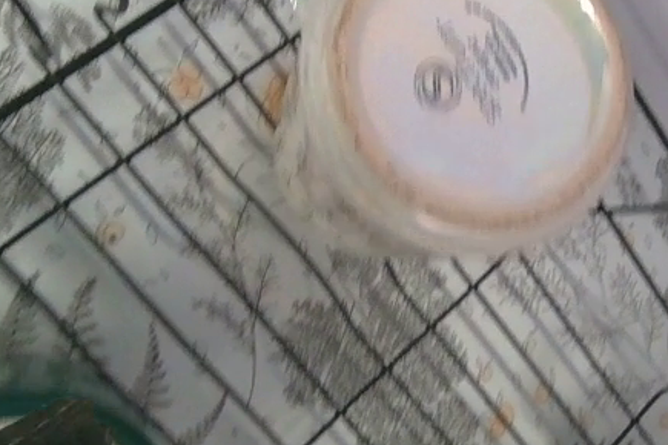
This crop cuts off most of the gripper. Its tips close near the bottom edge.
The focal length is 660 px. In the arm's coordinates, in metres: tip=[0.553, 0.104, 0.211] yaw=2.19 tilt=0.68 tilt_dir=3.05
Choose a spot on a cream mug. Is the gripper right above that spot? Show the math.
Cream mug: at (455, 105)
Where the gripper would land: (205, 300)
Offset right in the image ≈ 0.035 m
Offset up in the image ≈ 0.058 m
Image right, in the arm's axes = (cos(yaw), sin(yaw)) = (cos(2.19), sin(2.19)) = (-0.580, 0.814)
Image up, in the arm's axes = (-sin(yaw), cos(yaw)) = (-0.814, -0.580)
Move = offset right × image right + offset up × image up = 0.035 × (-0.580, 0.814) + 0.058 × (-0.814, -0.580) = (-0.068, -0.005) m
New position = tip + move = (0.553, 0.104) + (-0.068, -0.005) = (0.485, 0.099) m
Length of the move = √((-0.068)² + (-0.005)²) = 0.068 m
Lined up (within 0.02 m)? 0.068 ≥ 0.02, so no
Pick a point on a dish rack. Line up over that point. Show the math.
Dish rack: at (22, 203)
Where the gripper would land: (205, 300)
Offset right in the image ≈ -0.067 m
Offset up in the image ≈ 0.039 m
Image right, in the arm's axes = (cos(yaw), sin(yaw)) = (cos(2.19), sin(2.19)) = (-0.580, 0.814)
Image up, in the arm's axes = (-sin(yaw), cos(yaw)) = (-0.814, -0.580)
Move = offset right × image right + offset up × image up = -0.067 × (-0.580, 0.814) + 0.039 × (-0.814, -0.580) = (0.007, -0.077) m
New position = tip + move = (0.553, 0.104) + (0.007, -0.077) = (0.560, 0.027) m
Length of the move = √(0.007² + (-0.077)²) = 0.077 m
Already lined up (within 0.02 m)? 0.077 ≥ 0.02, so no
